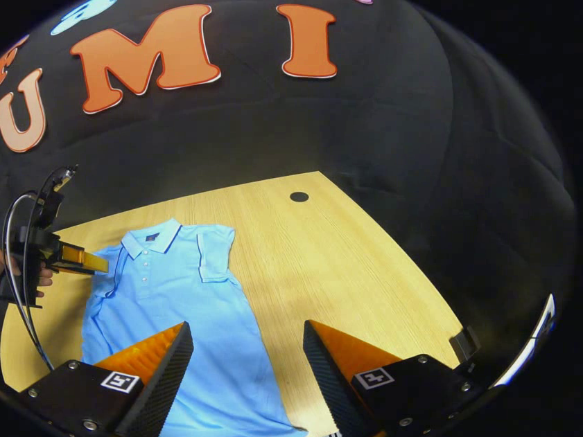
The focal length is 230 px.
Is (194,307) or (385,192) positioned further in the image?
(385,192)

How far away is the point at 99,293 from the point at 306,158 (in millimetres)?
692

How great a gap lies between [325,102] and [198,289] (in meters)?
0.618

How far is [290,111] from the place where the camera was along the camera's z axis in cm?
54.4

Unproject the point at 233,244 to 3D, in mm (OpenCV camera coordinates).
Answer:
(-122, 64, 460)

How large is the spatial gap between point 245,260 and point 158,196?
38.6 centimetres

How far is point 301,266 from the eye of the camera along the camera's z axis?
414 mm

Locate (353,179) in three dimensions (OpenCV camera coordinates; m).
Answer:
(0.224, -0.158, 0.761)

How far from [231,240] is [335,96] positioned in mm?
533

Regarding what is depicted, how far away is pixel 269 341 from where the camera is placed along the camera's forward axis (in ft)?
0.936

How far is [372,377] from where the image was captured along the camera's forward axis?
0.067m

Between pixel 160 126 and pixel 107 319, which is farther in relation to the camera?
pixel 160 126

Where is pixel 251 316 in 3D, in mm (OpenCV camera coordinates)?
(-58, 177, 320)

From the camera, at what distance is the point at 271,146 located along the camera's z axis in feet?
2.004

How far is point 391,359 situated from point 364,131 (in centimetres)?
72.4

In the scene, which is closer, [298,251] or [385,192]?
[298,251]

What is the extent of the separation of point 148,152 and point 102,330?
0.498 metres

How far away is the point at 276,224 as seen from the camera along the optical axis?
0.521m

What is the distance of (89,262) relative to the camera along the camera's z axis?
0.246 m

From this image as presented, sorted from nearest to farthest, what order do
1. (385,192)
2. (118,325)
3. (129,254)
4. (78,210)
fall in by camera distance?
(118,325) → (129,254) → (78,210) → (385,192)

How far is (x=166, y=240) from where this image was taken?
1.460 feet

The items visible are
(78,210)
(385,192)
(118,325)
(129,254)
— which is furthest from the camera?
(385,192)

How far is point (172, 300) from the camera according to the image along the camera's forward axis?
0.326 metres
